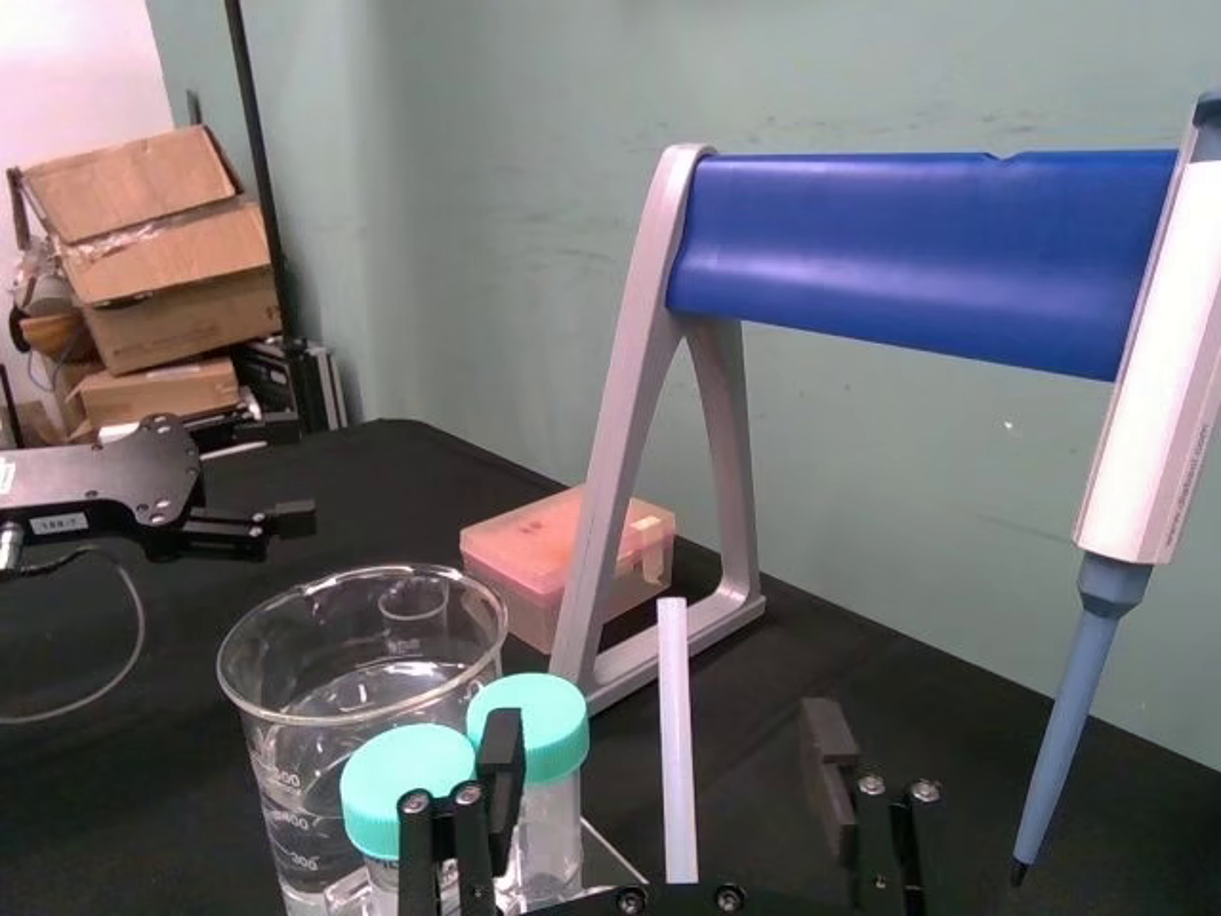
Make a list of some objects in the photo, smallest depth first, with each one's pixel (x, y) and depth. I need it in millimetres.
1. white and blue pipette: [1166, 395], 187 mm
2. vial with teal cap: [434, 758], 193 mm
3. vial with teal cap: [554, 710], 210 mm
4. glass beaker: [313, 672], 284 mm
5. pink plastic box: [523, 554], 444 mm
6. cardboard box: [161, 256], 1559 mm
7. cardboard box: [187, 390], 1593 mm

